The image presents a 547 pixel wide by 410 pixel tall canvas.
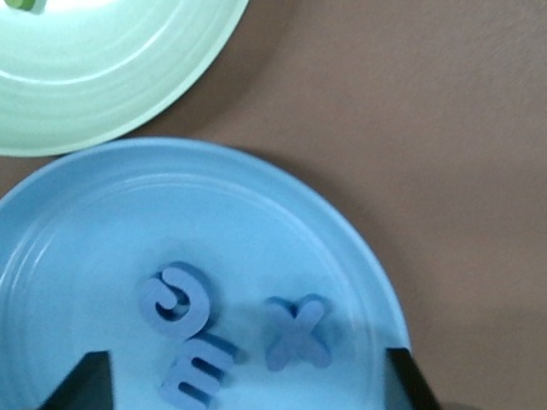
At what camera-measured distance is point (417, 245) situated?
0.675ft

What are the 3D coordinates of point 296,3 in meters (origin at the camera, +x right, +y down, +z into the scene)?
(0.009, -0.082, 0.192)

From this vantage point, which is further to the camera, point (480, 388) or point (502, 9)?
point (480, 388)

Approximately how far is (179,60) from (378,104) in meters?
0.082

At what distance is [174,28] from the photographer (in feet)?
0.639

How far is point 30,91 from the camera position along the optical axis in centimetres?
20.8

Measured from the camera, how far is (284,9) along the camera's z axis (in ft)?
0.633

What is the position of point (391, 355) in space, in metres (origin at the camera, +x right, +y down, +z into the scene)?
(0.034, 0.044, 0.141)

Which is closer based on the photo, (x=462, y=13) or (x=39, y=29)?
(x=462, y=13)

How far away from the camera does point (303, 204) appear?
7.39 inches

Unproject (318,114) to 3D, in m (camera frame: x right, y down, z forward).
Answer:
(0.019, -0.038, 0.200)

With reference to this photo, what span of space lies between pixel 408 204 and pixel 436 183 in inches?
0.56

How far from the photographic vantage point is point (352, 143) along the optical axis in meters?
0.200

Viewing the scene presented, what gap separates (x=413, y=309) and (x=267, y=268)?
0.066 meters

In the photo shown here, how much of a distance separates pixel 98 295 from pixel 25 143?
0.075 meters

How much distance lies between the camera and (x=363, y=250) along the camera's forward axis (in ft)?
0.588

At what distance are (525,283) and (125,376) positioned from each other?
7.20 inches

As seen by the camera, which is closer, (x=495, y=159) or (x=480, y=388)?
(x=495, y=159)

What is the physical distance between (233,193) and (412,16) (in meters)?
0.101

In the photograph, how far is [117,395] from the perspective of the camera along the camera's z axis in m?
0.232

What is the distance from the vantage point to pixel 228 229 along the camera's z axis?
206 mm
